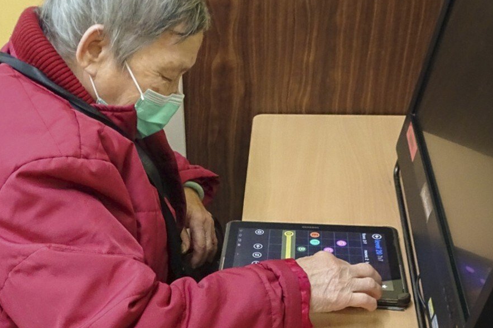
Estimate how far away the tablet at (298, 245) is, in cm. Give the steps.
Endpoints: (219, 260), (403, 269)
Physical size ~ 30.4 cm
Apparent size = sqrt((403 - 219)**2 + (269 - 260)**2) = 184 px
Focal length ~ 600 px
Depth = focal length * physical size / apparent size = 600 * 30.4 / 184 = 99.1 cm
